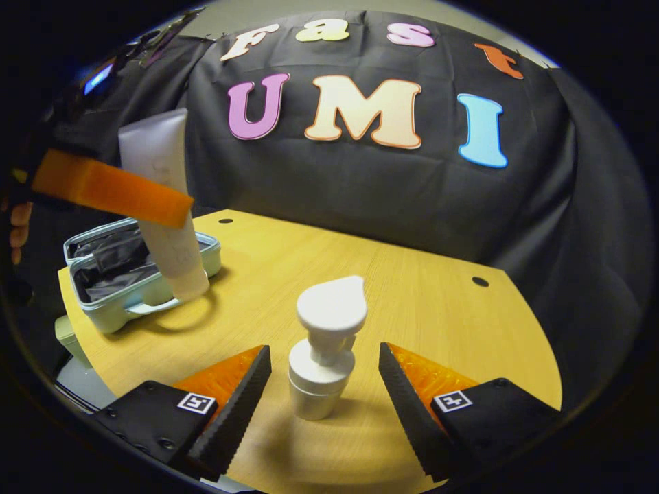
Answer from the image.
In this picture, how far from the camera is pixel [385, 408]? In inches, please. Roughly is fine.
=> approximately 7 in
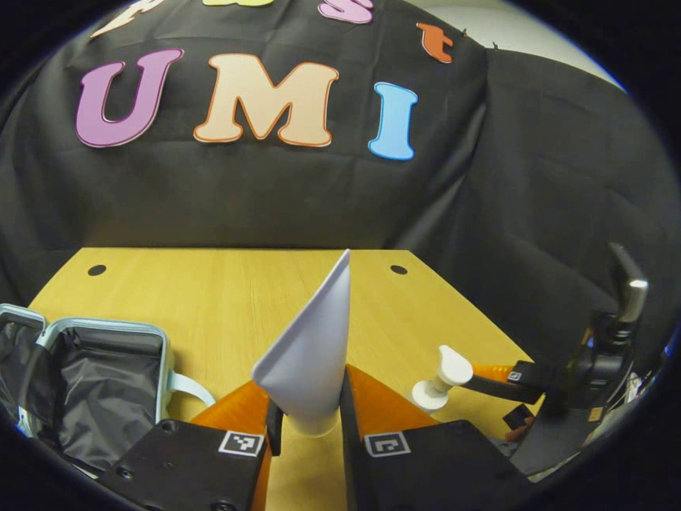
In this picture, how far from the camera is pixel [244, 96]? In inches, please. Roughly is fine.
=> approximately 18 in
